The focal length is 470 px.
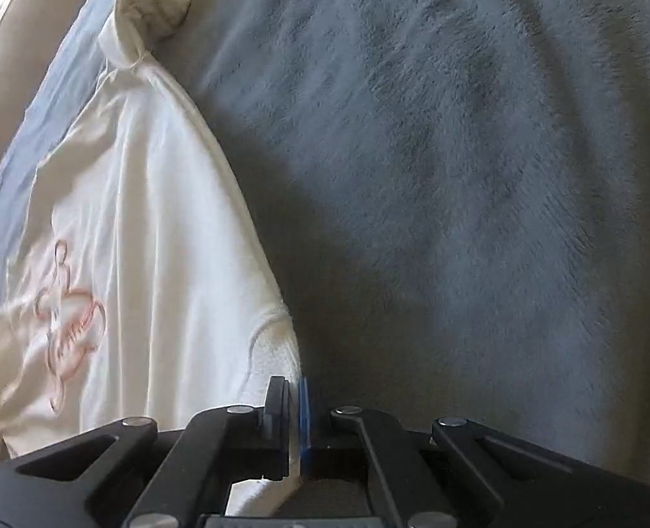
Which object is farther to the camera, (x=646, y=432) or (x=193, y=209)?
(x=193, y=209)

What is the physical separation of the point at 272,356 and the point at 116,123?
0.35m

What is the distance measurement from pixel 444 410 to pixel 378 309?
5.5 centimetres

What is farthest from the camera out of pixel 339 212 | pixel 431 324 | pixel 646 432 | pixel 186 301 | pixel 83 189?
pixel 83 189

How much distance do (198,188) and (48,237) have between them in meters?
0.36

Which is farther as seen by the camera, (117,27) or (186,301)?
(117,27)

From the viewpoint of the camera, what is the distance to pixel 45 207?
53.6 cm

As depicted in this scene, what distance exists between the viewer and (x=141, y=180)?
0.38 metres

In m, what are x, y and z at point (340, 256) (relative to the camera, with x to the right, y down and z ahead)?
(0.007, -0.004, 0.234)

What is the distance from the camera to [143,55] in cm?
38.7

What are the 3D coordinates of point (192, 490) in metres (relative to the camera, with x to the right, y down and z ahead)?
(-0.020, 0.035, 0.066)

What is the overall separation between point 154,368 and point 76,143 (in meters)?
0.32

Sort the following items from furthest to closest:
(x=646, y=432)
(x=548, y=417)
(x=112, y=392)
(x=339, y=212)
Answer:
(x=112, y=392) > (x=339, y=212) > (x=548, y=417) > (x=646, y=432)

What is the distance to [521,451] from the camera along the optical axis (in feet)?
0.26

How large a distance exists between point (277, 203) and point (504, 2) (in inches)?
6.56

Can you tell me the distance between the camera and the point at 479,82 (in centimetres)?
20.0

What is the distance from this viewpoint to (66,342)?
41.9 cm

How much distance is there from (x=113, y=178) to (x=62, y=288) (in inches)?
5.18

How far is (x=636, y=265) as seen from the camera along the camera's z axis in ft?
0.47

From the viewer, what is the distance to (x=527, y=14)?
0.19 meters

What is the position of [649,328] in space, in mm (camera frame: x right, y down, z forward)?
(114, 22, 137)

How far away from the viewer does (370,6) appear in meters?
0.25

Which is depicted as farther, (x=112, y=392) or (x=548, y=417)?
(x=112, y=392)
